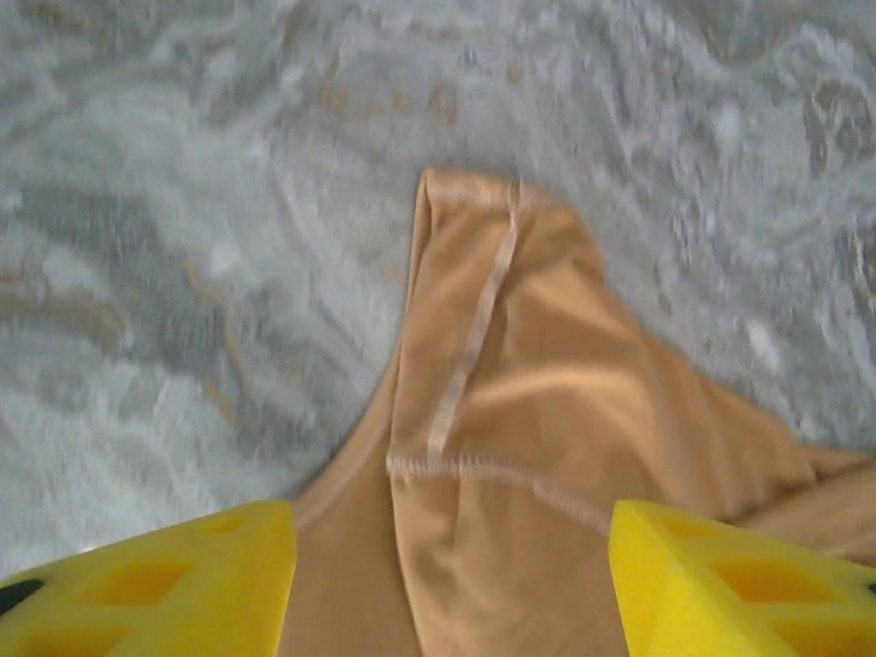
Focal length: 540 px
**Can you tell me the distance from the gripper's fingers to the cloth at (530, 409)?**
13.8 centimetres.

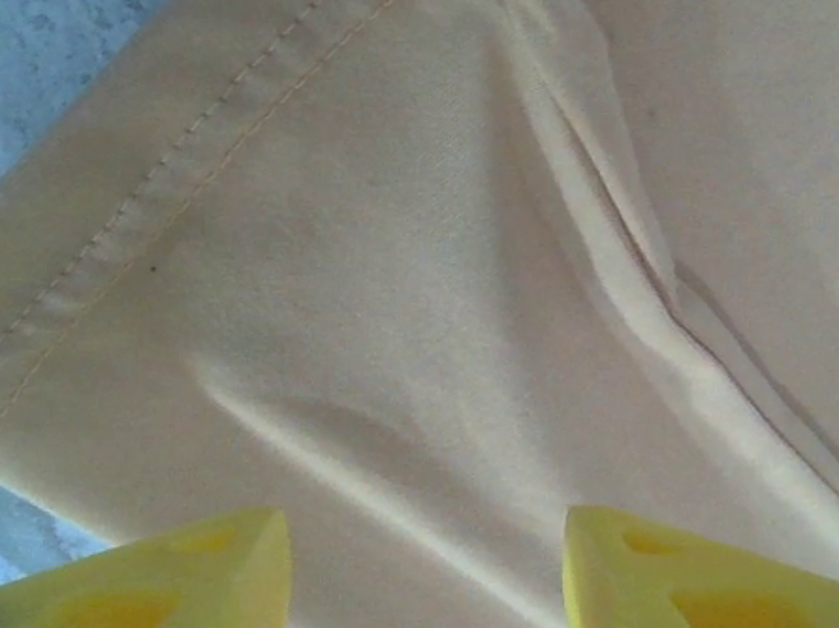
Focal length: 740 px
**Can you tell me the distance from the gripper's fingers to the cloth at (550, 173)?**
6.0 centimetres.

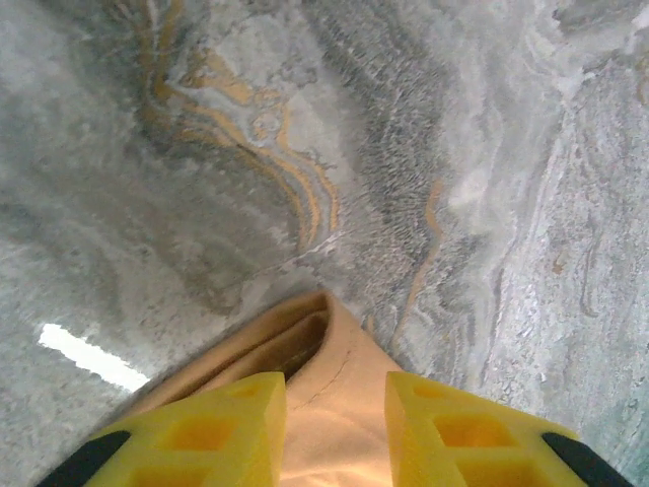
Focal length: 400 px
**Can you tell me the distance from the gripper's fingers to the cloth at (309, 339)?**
1.9 centimetres.

